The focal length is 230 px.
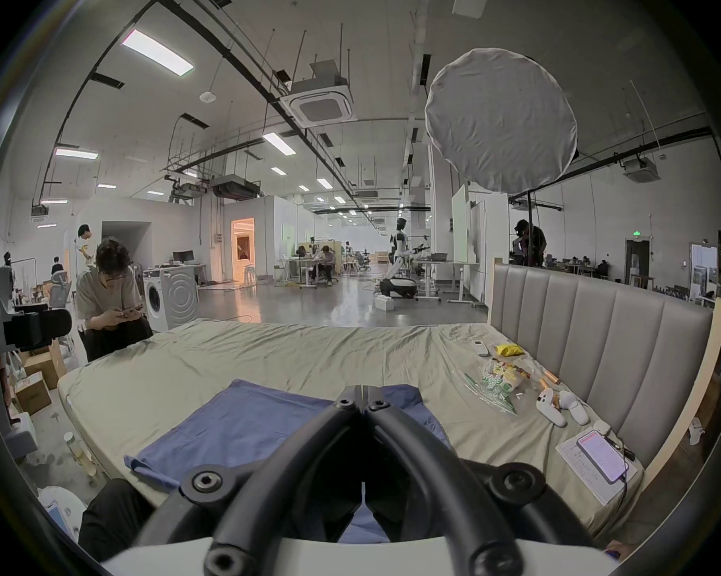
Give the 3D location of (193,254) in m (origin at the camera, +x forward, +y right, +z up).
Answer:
(6.440, -5.836, 1.190)

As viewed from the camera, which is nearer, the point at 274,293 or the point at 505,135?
the point at 505,135

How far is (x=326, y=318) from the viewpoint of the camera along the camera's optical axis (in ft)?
10.377

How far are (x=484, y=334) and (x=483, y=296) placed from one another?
2.744 m

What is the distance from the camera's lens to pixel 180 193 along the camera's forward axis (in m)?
5.675

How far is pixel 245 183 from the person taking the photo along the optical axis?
635.6cm

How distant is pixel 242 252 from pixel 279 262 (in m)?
1.604

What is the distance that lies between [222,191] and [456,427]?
8201 mm

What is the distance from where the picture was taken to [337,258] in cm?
701.9

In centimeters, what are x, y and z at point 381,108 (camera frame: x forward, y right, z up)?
(510.7, 58.0, 511.7)

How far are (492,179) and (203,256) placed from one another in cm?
841.7

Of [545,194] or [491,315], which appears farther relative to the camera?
[545,194]

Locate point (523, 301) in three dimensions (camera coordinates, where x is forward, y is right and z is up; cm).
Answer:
(79.5, 69.2, -5.4)

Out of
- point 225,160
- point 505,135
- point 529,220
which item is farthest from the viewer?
point 225,160

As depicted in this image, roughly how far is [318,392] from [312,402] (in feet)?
0.182

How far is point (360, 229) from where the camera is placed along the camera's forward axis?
766.9 cm

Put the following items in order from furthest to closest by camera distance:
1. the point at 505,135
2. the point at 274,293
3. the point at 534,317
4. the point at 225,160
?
the point at 225,160
the point at 274,293
the point at 505,135
the point at 534,317

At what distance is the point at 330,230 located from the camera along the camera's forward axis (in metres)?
7.849

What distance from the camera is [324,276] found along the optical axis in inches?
255.08

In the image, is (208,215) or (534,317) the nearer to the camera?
(534,317)

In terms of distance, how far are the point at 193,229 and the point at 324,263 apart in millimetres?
5135

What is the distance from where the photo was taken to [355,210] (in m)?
7.801

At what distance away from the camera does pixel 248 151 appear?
6320mm
